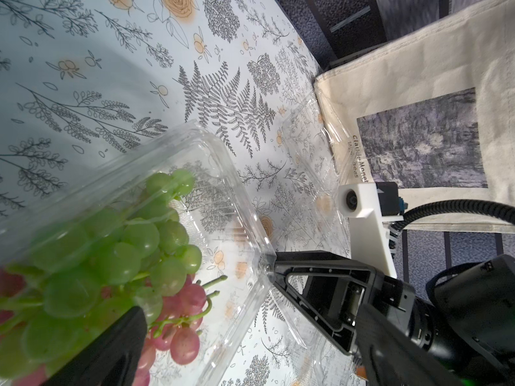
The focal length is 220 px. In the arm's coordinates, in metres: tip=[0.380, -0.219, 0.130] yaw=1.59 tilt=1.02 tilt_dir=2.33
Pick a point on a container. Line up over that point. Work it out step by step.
Container: pixel (219, 220)
Going straight down, the gripper lands at: (137, 277)
Gap right in the image ~ 0.080 m
Gap up in the image ~ 0.041 m
Image right, in the arm's axes = (cos(yaw), sin(yaw)) = (cos(1.59), sin(1.59)) = (-0.019, 1.000)
Image up, in the arm's axes = (-sin(yaw), cos(yaw)) = (-1.000, -0.019)
Move = gap right * image right + gap up * image up = 0.080 * (-0.019, 1.000) + 0.041 * (-1.000, -0.019) = (-0.043, 0.079) m
Target = tip + move = (0.380, -0.219) + (-0.043, 0.079) = (0.337, -0.140) m
Length of the move = sqrt((-0.043)**2 + 0.079**2) = 0.090 m
Lined up before the move (within 0.02 m)? 0.090 >= 0.02, so no
